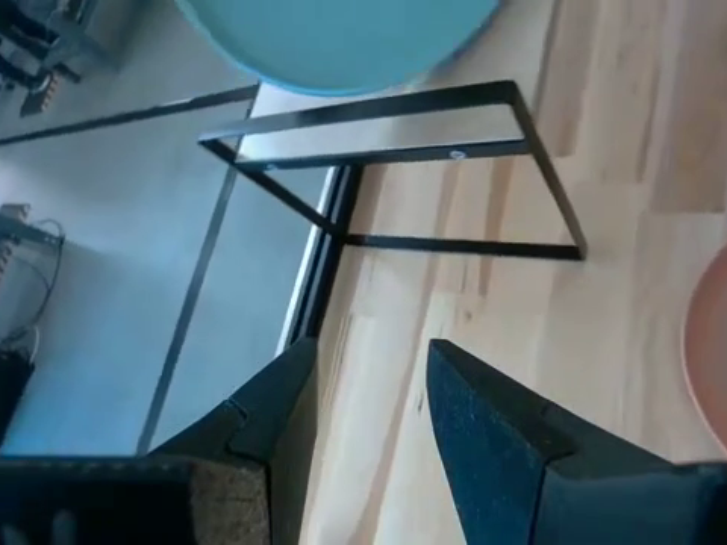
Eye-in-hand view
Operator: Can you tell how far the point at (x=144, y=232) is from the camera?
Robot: 7.4 ft
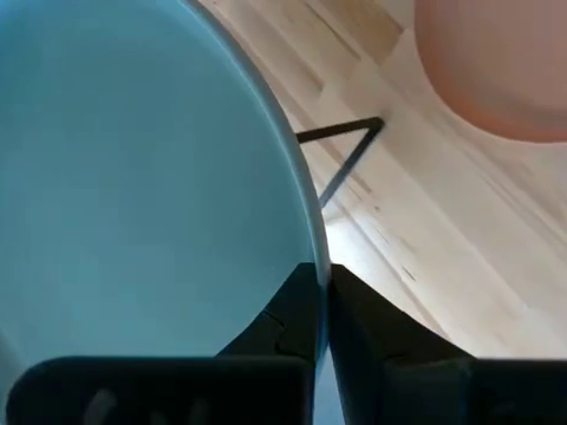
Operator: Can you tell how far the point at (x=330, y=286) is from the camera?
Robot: 0.3 ft
